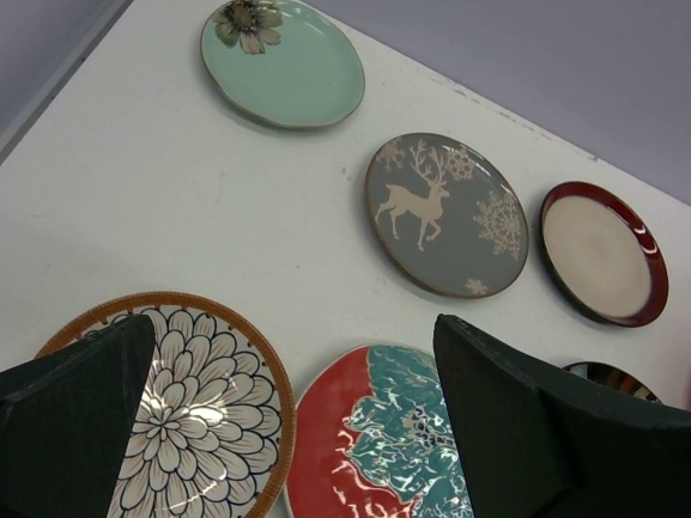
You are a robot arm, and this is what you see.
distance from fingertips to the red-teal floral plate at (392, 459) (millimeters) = 302
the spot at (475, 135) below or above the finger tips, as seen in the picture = above
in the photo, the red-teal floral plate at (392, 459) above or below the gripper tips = below
